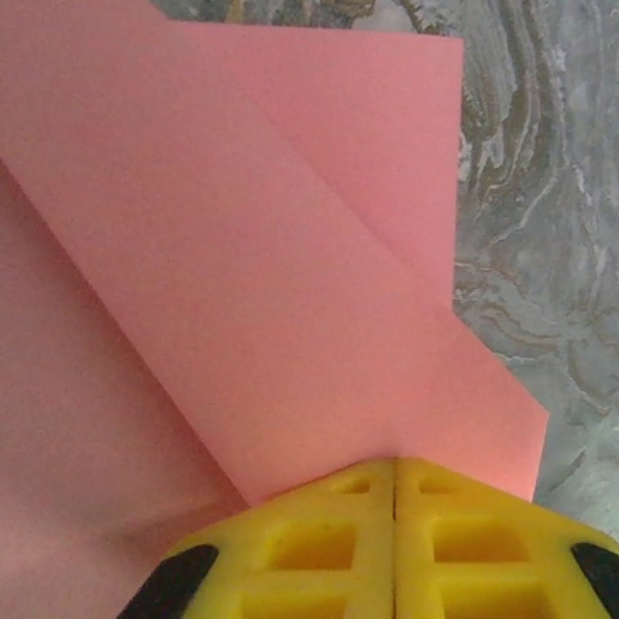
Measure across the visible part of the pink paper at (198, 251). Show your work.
Real size ≈ 3.2 cm
Endpoints: (120, 323), (301, 158)
Apparent size = √((301 - 120)² + (323 - 158)²) = 245 px
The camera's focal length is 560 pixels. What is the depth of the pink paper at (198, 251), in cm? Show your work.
Depth = focal length × real size / apparent size = 560 × 3.2 / 245 = 7.3 cm
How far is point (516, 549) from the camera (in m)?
0.066
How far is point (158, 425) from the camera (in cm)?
7.7
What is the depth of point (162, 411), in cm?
7.7
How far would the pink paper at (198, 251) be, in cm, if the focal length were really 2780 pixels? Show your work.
Depth = focal length × real size / apparent size = 2780 × 3.2 / 245 = 36.3 cm
